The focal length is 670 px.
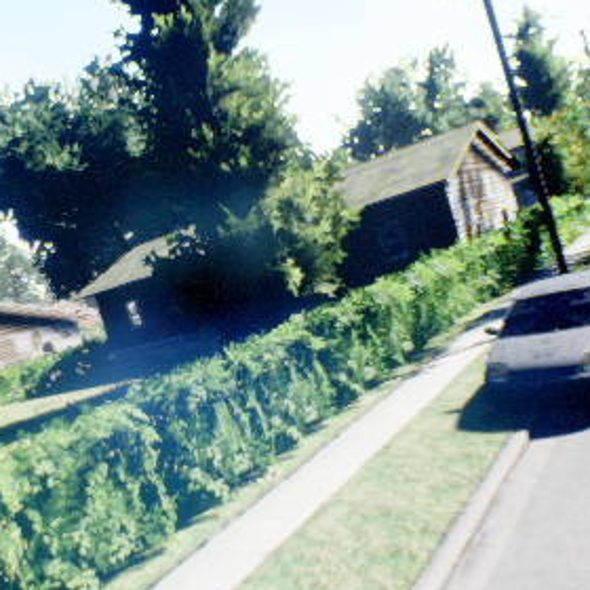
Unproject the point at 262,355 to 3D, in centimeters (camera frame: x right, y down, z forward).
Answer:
(-64, 102, 1155)

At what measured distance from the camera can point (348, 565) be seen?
7.09 metres

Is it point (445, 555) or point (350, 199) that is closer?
point (445, 555)

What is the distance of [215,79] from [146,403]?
18208 millimetres

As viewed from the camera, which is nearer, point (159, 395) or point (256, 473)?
point (159, 395)

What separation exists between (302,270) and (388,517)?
17497 millimetres

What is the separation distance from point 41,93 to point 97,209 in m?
11.9

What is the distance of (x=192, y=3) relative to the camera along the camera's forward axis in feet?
80.1

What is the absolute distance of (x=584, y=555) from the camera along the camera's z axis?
653cm

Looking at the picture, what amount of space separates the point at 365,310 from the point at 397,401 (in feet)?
10.0

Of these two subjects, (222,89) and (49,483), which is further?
(222,89)

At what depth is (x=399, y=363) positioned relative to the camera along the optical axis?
17.6 metres

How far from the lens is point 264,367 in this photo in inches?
464

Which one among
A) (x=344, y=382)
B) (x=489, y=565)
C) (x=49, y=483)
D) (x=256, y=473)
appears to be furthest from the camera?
(x=344, y=382)

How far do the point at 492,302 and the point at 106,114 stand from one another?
37.4m

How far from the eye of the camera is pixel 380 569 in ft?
22.5

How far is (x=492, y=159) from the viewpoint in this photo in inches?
1346

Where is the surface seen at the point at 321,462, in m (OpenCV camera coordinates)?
(0.33, 2.62, 10.76)

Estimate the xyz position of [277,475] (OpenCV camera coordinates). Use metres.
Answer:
(-0.37, 2.91, 11.00)

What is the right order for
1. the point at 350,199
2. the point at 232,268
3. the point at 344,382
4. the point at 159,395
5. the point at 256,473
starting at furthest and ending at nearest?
the point at 350,199 > the point at 232,268 > the point at 344,382 > the point at 256,473 > the point at 159,395

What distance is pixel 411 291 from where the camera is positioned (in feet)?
57.6

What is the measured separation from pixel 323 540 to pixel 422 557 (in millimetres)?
1326

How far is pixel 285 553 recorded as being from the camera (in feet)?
25.4
